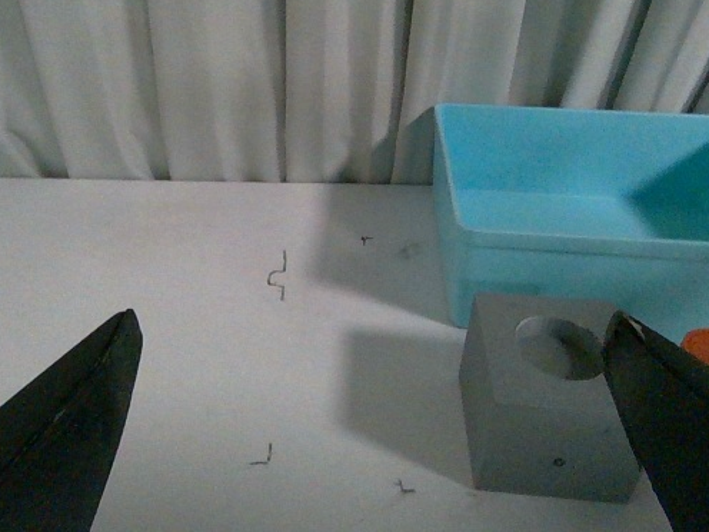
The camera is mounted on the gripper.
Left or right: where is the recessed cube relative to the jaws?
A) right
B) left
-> A) right
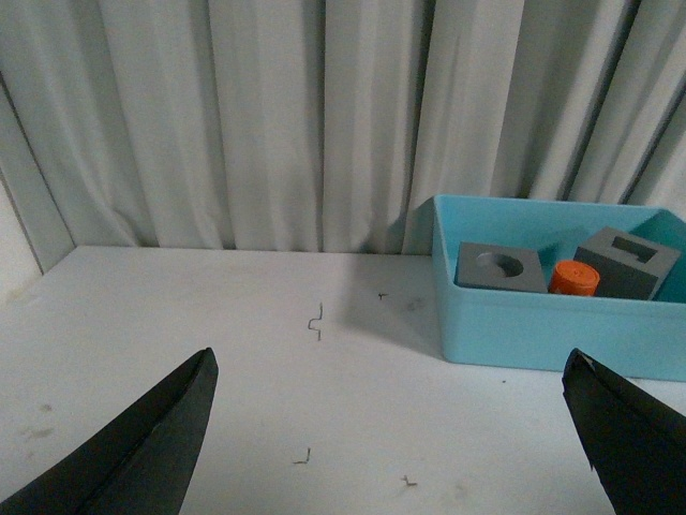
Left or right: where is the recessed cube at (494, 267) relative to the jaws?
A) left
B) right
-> B) right
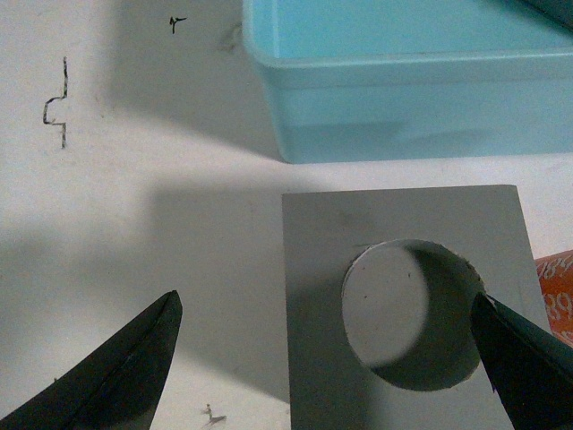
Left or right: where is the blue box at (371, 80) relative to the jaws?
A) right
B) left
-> A) right
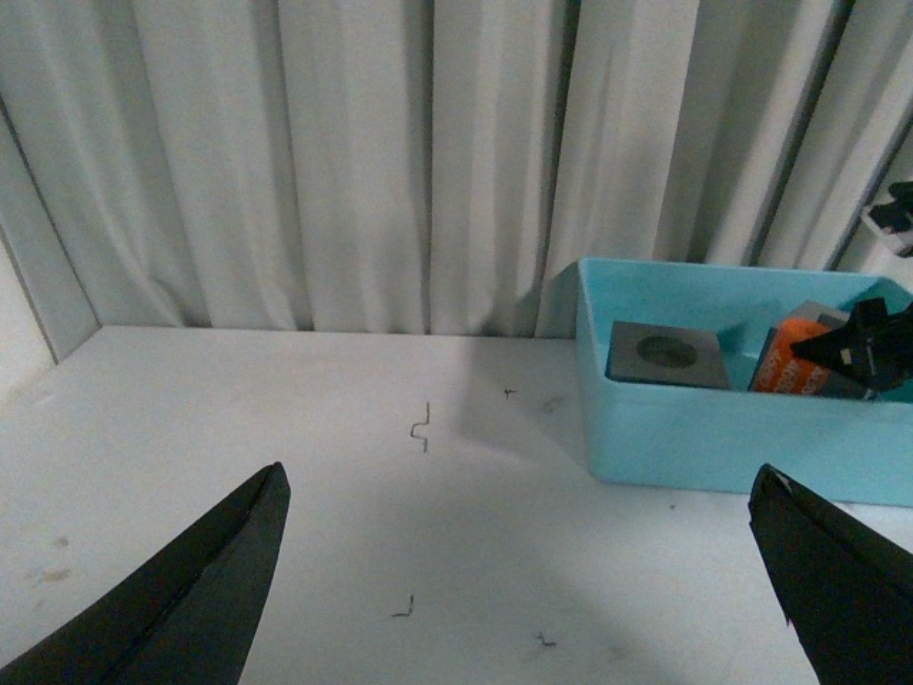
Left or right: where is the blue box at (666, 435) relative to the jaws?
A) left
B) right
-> B) right
